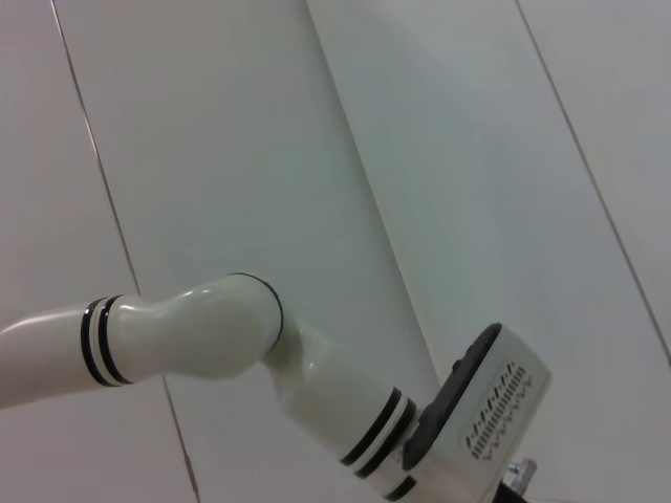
Let me know the depth of pixel (x=266, y=253).
Options: 2.095 meters | 0.963 meters | 9.921 meters | 4.559 meters

0.963 meters

Tell me the distance from the camera to pixel (x=204, y=115).
Options: 1.731 meters | 0.979 meters

0.979 meters

i need the depth for the pale panelled wall near (x=440, y=156)
Options: 2.402 meters | 1.441 meters | 0.864 meters | 0.518 meters

0.864 meters

the depth at pixel (x=368, y=157)?
Options: 4.508 meters | 9.350 meters | 2.173 meters | 1.048 meters

1.048 meters

Say the depth of pixel (x=361, y=217).
Options: 1.050 meters | 0.513 meters | 0.251 meters

1.050 meters

How much distance separates the camera from pixel (x=170, y=189)?
Options: 0.928 meters | 0.474 meters

0.928 meters

Find out if pixel (x=394, y=42) is farther than 0.4 meters from the camera
Options: No | Yes

Yes

